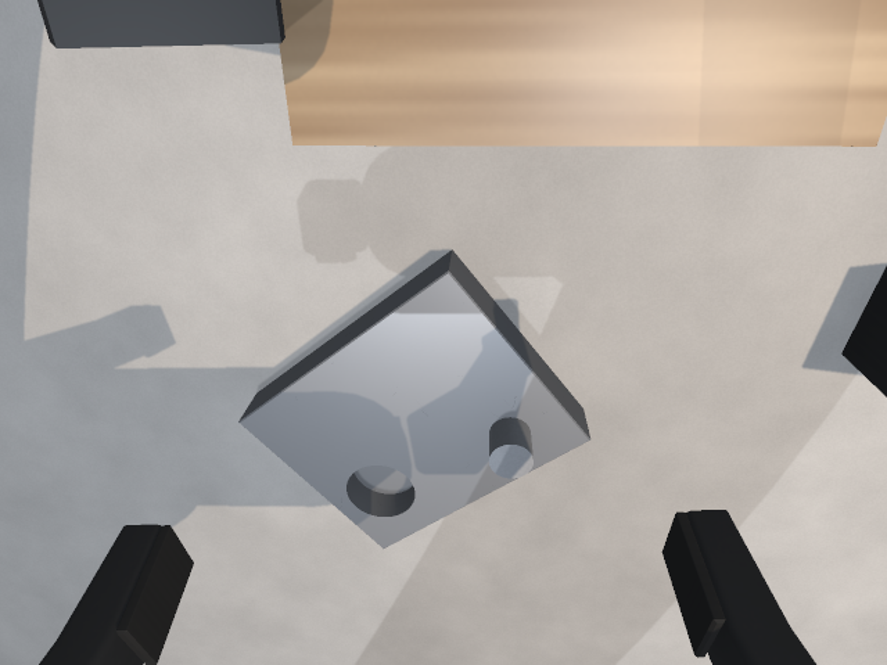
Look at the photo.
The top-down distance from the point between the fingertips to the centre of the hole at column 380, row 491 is 0.075m.
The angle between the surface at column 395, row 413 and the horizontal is 0 degrees.
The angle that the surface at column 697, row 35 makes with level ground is 0 degrees.
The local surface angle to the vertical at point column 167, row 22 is 69 degrees.
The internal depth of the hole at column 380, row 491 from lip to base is 0.013m.
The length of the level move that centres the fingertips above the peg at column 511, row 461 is 0.045m.
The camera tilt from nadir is 29 degrees.
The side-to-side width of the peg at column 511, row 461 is 0.015m.
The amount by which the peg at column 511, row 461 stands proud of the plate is 0.015m.
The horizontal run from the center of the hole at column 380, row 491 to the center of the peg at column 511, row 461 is 0.057m.
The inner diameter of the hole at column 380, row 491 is 0.027m.
